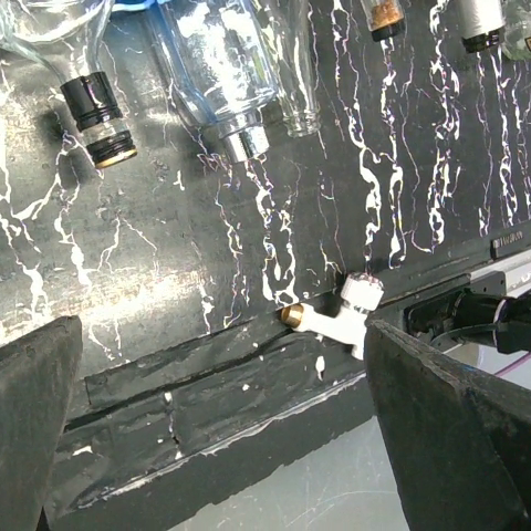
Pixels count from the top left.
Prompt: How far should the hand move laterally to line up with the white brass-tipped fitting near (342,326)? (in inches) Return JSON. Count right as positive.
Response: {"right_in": 4.6}

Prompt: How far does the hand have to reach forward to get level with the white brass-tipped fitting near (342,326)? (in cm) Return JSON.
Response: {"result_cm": 18.2}

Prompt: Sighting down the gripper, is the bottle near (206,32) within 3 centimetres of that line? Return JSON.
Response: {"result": true}

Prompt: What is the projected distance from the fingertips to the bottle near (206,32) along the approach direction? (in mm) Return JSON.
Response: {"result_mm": 236}

